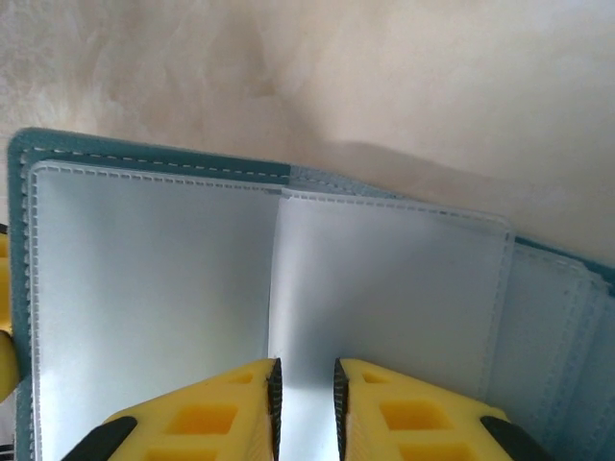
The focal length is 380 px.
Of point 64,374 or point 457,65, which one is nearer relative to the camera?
point 457,65

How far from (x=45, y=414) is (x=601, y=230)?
13.3 centimetres

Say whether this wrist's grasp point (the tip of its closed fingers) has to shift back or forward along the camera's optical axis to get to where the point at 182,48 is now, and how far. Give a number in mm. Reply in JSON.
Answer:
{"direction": "forward", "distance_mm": 46}

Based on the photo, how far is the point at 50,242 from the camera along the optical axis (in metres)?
0.09

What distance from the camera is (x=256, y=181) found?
95mm

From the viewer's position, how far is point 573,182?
0.06 metres

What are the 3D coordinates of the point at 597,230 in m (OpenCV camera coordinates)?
(0.048, -0.001, 0.063)

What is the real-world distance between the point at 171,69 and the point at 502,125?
0.12 metres

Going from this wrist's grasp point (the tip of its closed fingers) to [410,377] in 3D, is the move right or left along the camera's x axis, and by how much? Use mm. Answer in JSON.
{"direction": "right", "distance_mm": 21}

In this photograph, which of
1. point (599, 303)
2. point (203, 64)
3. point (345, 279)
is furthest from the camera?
point (203, 64)

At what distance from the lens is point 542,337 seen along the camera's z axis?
70 mm

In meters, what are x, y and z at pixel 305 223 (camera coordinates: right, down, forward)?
(-0.001, -0.003, 0.092)

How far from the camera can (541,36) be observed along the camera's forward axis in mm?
65

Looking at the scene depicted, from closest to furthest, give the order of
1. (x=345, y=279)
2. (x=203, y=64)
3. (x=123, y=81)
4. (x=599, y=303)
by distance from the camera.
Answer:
(x=599, y=303), (x=345, y=279), (x=203, y=64), (x=123, y=81)

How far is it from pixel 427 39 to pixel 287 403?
0.10 meters

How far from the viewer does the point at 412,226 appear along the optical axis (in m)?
0.08

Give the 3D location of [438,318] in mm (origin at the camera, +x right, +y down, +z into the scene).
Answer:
(27, 17, 78)

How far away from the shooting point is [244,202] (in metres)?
0.09

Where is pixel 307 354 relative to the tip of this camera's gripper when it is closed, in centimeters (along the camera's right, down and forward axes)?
(-0.1, -0.5, 0.3)

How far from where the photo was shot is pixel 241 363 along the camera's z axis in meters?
0.10

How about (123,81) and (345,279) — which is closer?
(345,279)

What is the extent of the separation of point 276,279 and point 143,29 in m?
0.13

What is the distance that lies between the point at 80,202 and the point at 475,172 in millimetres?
88

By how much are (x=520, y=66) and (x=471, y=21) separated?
0.044 feet

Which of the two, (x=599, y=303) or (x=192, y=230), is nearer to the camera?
(x=599, y=303)

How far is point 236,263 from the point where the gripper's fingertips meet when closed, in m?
0.03

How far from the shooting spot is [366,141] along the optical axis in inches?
3.56
